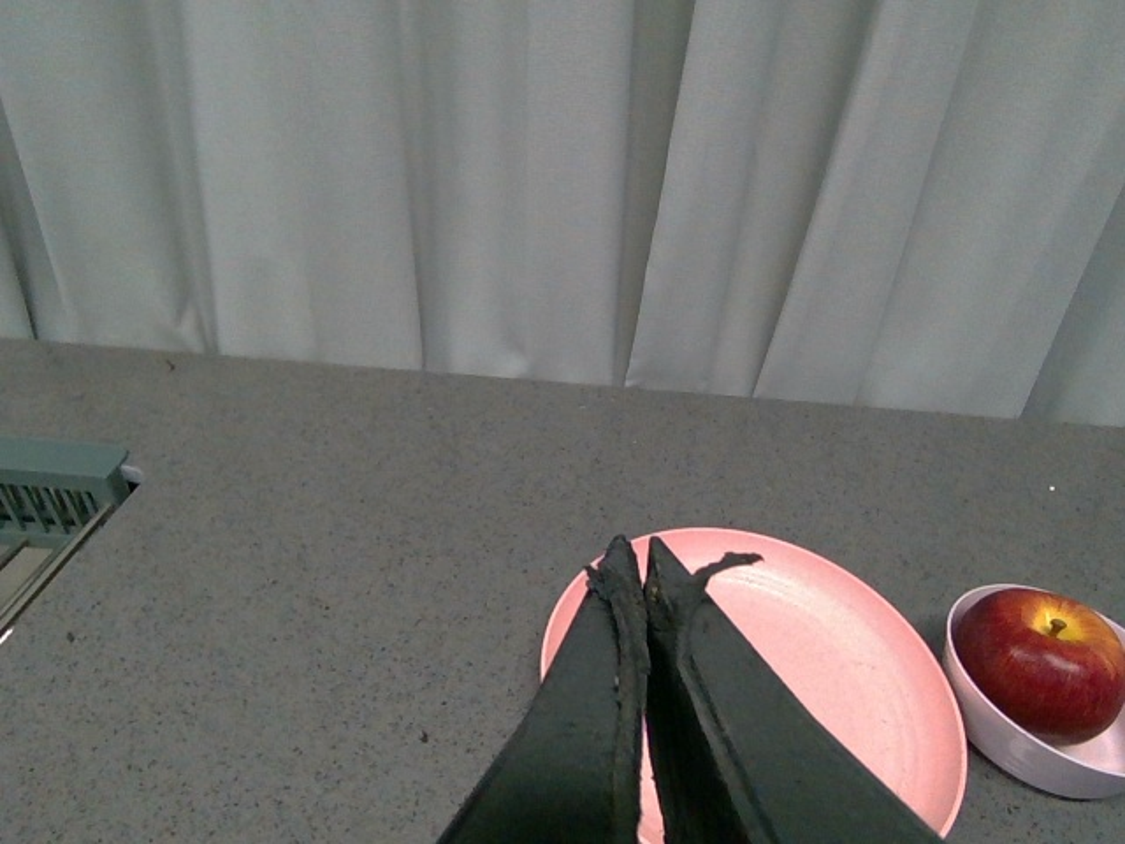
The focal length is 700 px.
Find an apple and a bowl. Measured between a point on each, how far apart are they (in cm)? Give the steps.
Apple: at (1045, 658), depth: about 35.4 cm
Bowl: at (1083, 772), depth: about 33.9 cm
Difference in the image plane: about 5.1 cm
Depth difference = 35.4 - 33.9 = 1.5 cm
Straight-line distance = sqrt(difference in the image plane^2 + depth difference^2) = sqrt(5.1^2 + 1.5^2) = 5.3 cm
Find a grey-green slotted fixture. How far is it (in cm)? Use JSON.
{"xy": [60, 487], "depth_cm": 54.5}
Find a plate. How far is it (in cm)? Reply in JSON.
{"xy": [853, 660], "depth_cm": 41.9}
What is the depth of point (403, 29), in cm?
53.4
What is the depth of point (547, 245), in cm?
61.1
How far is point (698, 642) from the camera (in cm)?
7.7
